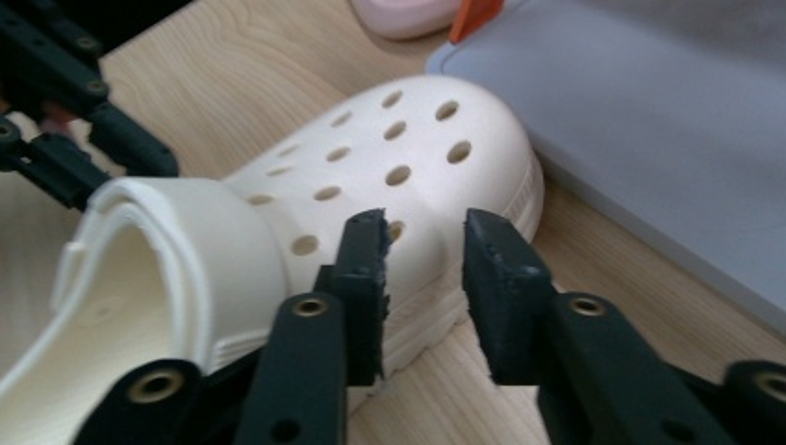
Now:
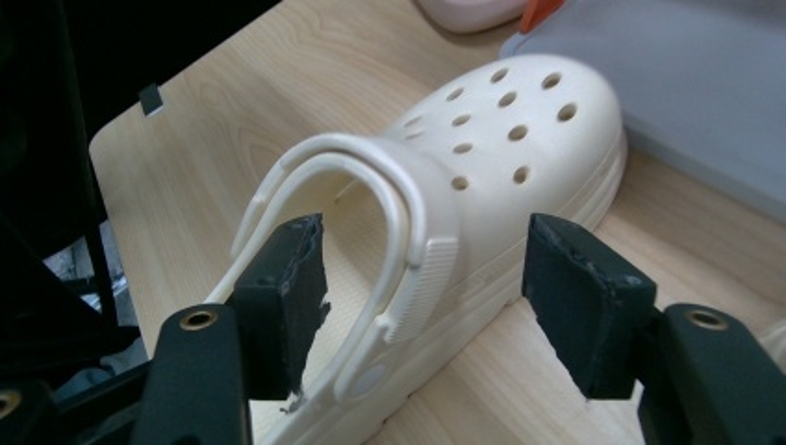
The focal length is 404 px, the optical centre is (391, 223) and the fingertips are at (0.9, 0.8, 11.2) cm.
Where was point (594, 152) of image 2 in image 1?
[487, 203]
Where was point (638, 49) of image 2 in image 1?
[571, 69]
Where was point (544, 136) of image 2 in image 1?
[428, 181]
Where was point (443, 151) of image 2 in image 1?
[302, 196]
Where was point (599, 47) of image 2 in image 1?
[531, 64]
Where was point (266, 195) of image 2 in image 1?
[85, 242]
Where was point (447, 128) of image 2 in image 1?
[319, 165]
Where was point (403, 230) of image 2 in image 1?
[189, 325]
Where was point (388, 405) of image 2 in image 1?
out of view
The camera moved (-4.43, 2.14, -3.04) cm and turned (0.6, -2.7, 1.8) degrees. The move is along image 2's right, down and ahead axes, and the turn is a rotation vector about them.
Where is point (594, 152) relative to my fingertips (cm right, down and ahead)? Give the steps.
Same point in image 1: (487, 203)
Lens distortion: small
Corrected for the turn = (487, 203) rotated by (-0.6, 2.7, -1.8) degrees = (507, 204)
Disparity in x = 507 - 594 = -87 px
Pixels from centre = 507 - 391 = 116 px
Depth = (focal length * move right - pixels from centre * move ahead) / disparity = (404 * (-4.43) - 116 * (-3.04)) / (-87) = (-1789.72 - (-352.64)) / (-87) = -1437.08 / (-87) = 16.5 cm
Right of the camera = (x - centre x) * depth / focal length = (594 - 391) * 16.5 / 404 = 8.3 cm
Down from the camera = (y - centre y) * depth / focal length = (152 - 223) * 16.5 / 404 = -2.9 cm
Offset = (right, down, depth) - fingertips = (8.3, -2.9, 16.5) - (0.9, 0.8, 11.2) = (7.4, -3.7, 5.3) cm
Would the fingertips close on that exact spot? no
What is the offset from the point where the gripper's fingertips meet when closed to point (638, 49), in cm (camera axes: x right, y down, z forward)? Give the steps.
Same point in image 1: (571, 69)
Lens distortion: small
Corrected for the turn = (571, 69) rotated by (-0.6, 2.7, -1.8) degrees = (589, 64)
Disparity in x = 589 - 638 = -49 px
Pixels from centre = 589 - 391 = 198 px
Depth = (focal length * move right - pixels from centre * move ahead) / disparity = (404 * (-4.43) - 198 * (-3.04)) / (-49) = (-1789.72 - (-601.92)) / (-49) = -1187.8 / (-49) = 24.2 cm
Right of the camera: about 15.0 cm
Down from the camera: about -10.6 cm
Offset = (right, down, depth) - fingertips = (15.0, -10.6, 24.2) - (0.9, 0.8, 11.2) = (14.1, -11.4, 13.0) cm
Would the fingertips close on that exact spot? no
